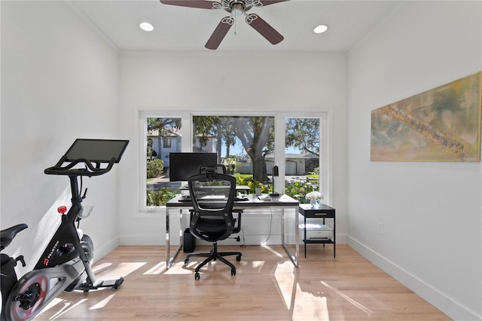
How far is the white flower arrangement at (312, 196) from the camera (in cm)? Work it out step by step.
Opposite edges: (305, 196), (322, 196)
Physical size ≈ 24.7 cm
Size in the image = 322 − 305 = 17 px
Focal length ≈ 230 px
Depth = focal length × physical size ÷ size in the image = 230 × 24.7 ÷ 17 = 334.2 cm
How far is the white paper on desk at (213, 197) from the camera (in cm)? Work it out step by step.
Opposite edges: (200, 197), (226, 198)
Physical size ≈ 28.0 cm
Size in the image = √((226 − 200)² + (198 − 197)²) = 26 px
Depth = focal length × physical size ÷ size in the image = 230 × 28.0 ÷ 26 = 247.7 cm
